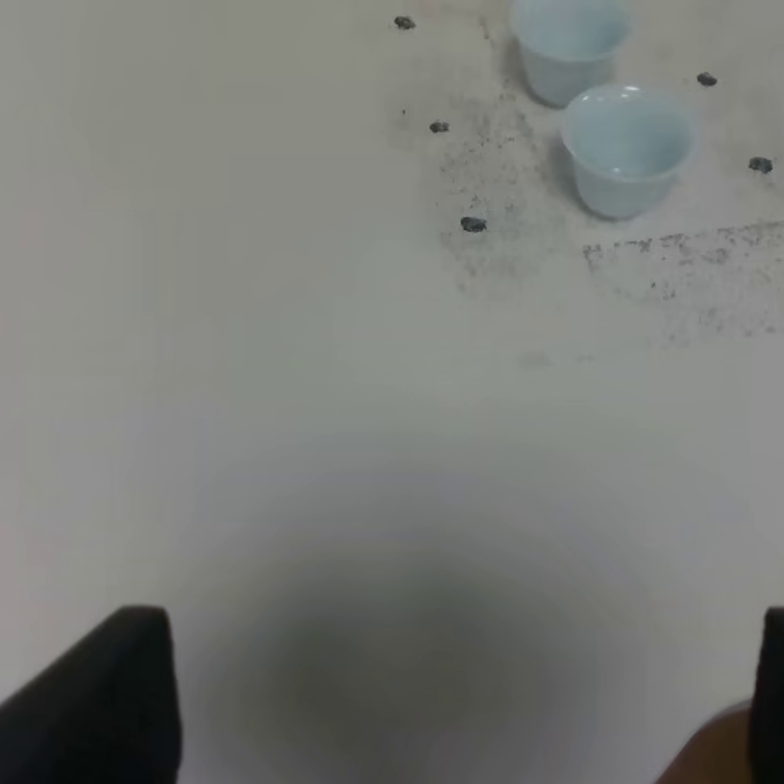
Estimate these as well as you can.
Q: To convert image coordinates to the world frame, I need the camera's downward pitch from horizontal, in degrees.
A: 55
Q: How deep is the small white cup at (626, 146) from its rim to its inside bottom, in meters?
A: 0.025
